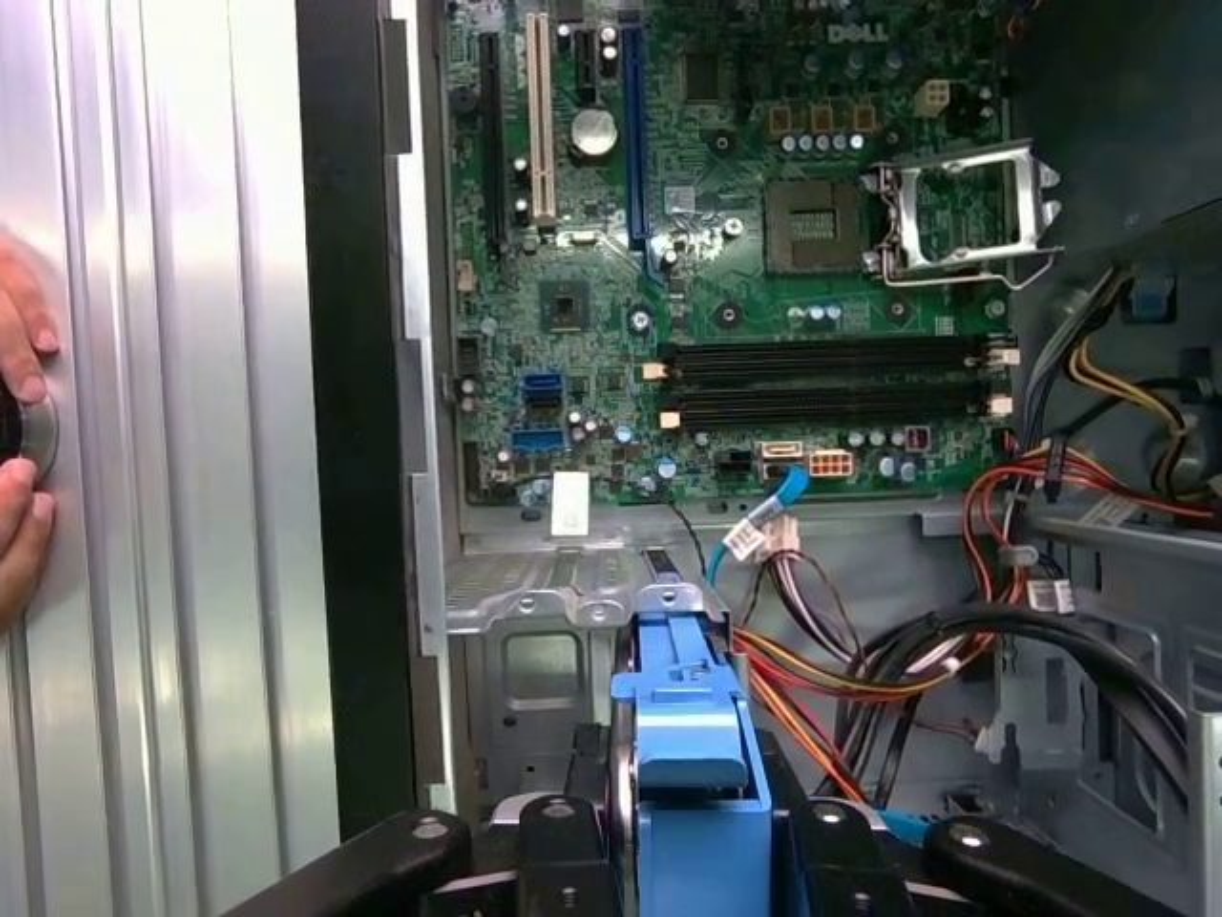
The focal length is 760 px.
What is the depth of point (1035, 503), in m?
0.32
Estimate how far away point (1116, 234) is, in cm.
27.5
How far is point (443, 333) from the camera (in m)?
0.32
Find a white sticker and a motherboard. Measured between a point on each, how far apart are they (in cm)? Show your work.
White sticker: pixel (569, 486), depth ≈ 27.7 cm
Motherboard: pixel (684, 325), depth ≈ 33.0 cm
Gap in the image plane ≈ 8.3 cm
Depth gap = 33.0 - 27.7 = 5.3 cm
Total distance = sqrt(gap in the image plane^2 + depth gap^2) = sqrt(8.3^2 + 5.3^2) = 9.8 cm
